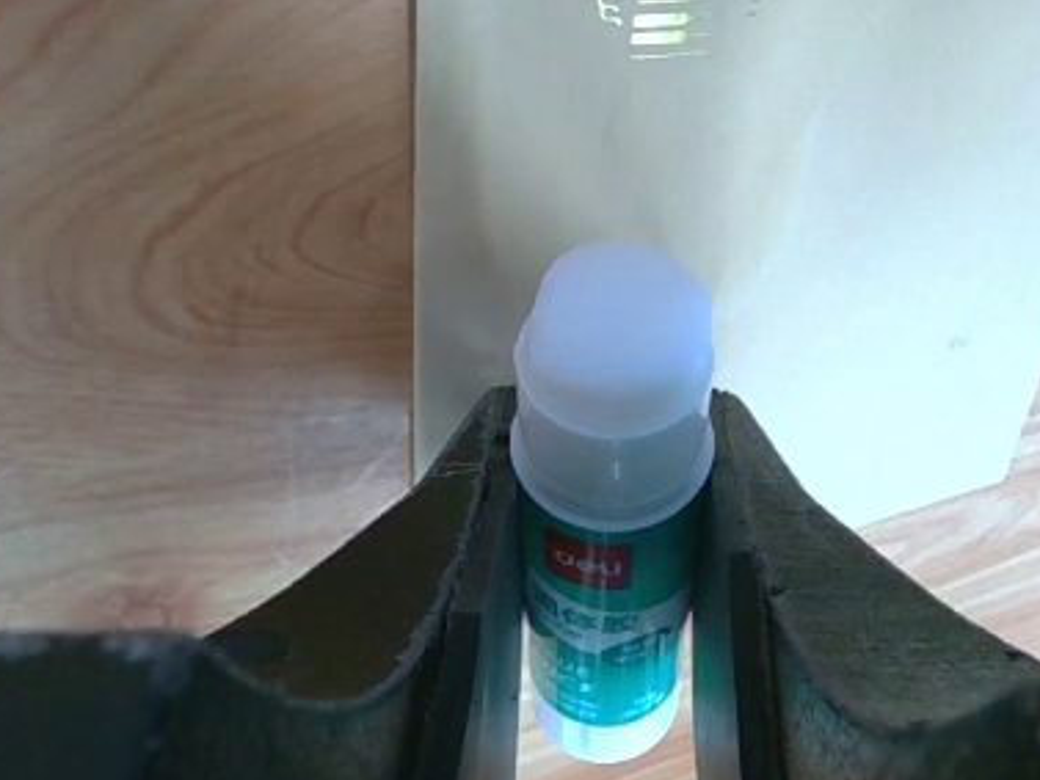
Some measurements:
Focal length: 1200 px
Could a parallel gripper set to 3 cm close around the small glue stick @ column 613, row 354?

yes

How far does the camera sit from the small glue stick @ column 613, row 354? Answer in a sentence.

Relative to the camera, the small glue stick @ column 613, row 354 sits at a depth of 9.9 cm.

